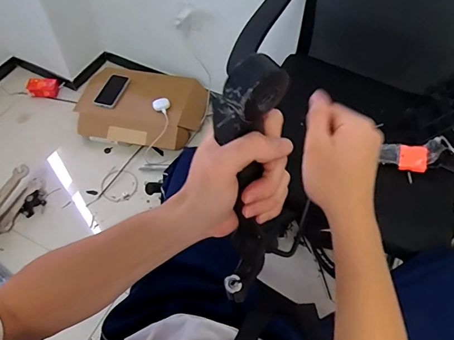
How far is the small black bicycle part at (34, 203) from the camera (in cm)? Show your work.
Opposite edges: (19, 213), (45, 192)
Actual size ≈ 10.6 cm
Apparent size = √((45 - 19)² + (213 - 192)²) = 33 px
Focal length ≈ 380 px
Depth = focal length · actual size / apparent size = 380 · 10.6 / 33 = 122.1 cm
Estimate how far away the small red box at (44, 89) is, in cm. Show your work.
Opposite edges: (25, 86), (59, 88)
Actual size ≈ 13.0 cm
Apparent size = √((59 - 25)² + (88 - 86)²) = 34 px
Depth = focal length · actual size / apparent size = 380 · 13.0 / 34 = 145.3 cm
